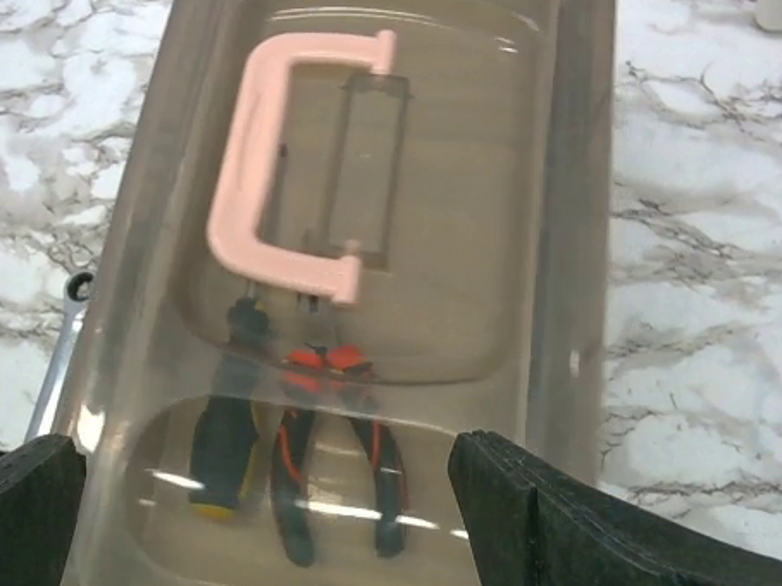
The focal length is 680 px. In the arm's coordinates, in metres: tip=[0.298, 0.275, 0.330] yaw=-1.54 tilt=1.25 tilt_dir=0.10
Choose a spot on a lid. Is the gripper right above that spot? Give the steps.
Lid: at (338, 271)
Where the gripper would land: (391, 565)
Error right in the image: about 0.007 m (measured parallel to the ground, though from here the point appears left of the landing spot)
Error up in the image: about 0.086 m
Image right, in the arm's axes = (cos(yaw), sin(yaw)) = (cos(-1.54), sin(-1.54)) = (0.031, -1.000)
Image up, in the arm's axes = (-sin(yaw), cos(yaw)) = (1.000, 0.031)
Move = error right * image right + error up * image up = 0.007 * (0.031, -1.000) + 0.086 * (1.000, 0.031) = (0.086, -0.004) m
New position = tip + move = (0.298, 0.275) + (0.086, -0.004) = (0.384, 0.271) m
Distance to move = sqrt(0.086^2 + (-0.004)^2) = 0.086 m
Lined up (within 0.02 m)? 0.086 >= 0.02, so no
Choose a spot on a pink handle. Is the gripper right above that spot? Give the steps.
Pink handle: at (247, 174)
Where the gripper would land: (391, 565)
Error right in the image: about -0.024 m
Error up in the image: about 0.123 m
Image right, in the arm's axes = (cos(yaw), sin(yaw)) = (cos(-1.54), sin(-1.54)) = (0.031, -1.000)
Image up, in the arm's axes = (-sin(yaw), cos(yaw)) = (1.000, 0.031)
Move = error right * image right + error up * image up = -0.024 * (0.031, -1.000) + 0.123 * (1.000, 0.031) = (0.122, 0.028) m
New position = tip + move = (0.298, 0.275) + (0.122, 0.028) = (0.420, 0.303) m
Distance to move = sqrt(0.122^2 + 0.028^2) = 0.125 m
Lined up (within 0.02 m)? 0.125 >= 0.02, so no
